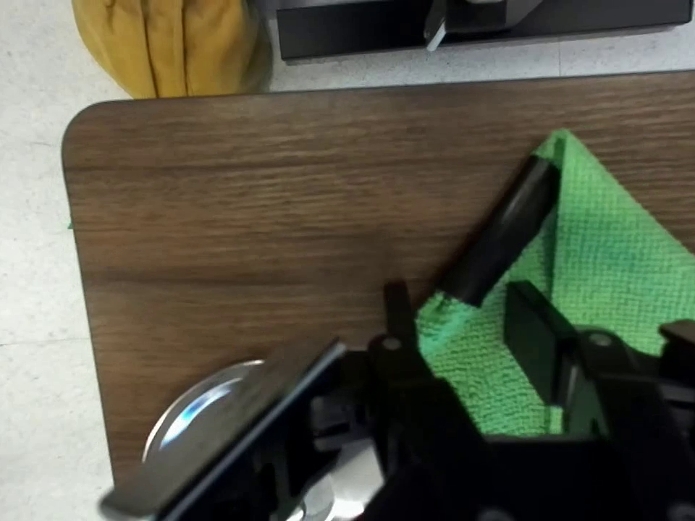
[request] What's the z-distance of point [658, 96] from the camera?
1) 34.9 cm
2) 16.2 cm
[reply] 2
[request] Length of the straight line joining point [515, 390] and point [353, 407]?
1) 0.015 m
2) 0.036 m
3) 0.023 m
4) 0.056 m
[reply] 4
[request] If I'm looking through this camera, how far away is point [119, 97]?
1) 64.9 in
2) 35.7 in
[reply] 2
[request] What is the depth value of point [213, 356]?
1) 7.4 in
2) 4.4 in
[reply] 1
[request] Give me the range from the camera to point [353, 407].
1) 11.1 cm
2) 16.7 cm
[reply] 1
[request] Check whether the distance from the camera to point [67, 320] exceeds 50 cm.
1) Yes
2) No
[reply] 1
